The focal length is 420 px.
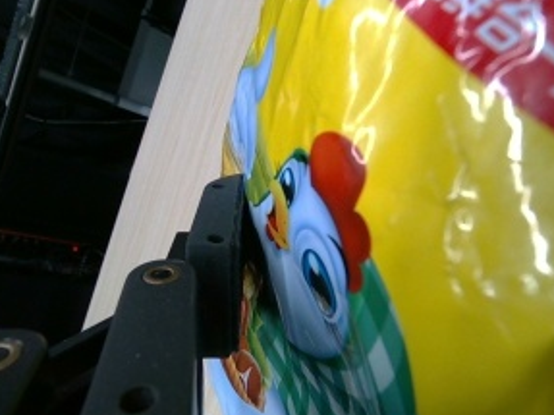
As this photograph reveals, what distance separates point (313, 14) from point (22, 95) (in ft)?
4.266

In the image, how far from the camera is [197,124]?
396 millimetres

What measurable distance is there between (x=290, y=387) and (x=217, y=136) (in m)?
0.292

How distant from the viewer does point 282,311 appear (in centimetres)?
9.0

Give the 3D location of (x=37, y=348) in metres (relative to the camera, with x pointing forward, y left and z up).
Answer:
(0.065, 0.038, -0.022)

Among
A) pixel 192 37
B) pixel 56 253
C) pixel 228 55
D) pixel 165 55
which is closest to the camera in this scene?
pixel 228 55

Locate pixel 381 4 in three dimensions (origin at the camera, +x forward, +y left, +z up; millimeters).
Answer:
(61, -15, 30)

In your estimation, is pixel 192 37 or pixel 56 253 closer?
pixel 192 37

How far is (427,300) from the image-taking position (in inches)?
2.15

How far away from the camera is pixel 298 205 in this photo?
0.255ft

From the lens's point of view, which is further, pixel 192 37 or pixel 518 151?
pixel 192 37

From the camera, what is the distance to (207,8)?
0.446 metres

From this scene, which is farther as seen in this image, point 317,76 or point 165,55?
point 165,55

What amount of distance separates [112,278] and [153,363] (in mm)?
463

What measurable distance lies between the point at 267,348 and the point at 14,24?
5.273 feet

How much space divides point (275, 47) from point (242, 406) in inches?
3.68

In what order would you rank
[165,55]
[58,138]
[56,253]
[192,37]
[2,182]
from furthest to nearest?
[56,253]
[58,138]
[165,55]
[2,182]
[192,37]

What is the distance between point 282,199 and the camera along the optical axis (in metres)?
0.083

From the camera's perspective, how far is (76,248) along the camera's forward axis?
6.241 ft

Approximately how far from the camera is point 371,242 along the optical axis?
0.203 ft

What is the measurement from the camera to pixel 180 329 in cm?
6.7

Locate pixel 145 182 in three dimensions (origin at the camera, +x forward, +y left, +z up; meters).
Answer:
(0.473, 0.149, 0.029)

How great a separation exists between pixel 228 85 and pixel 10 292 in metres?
1.371
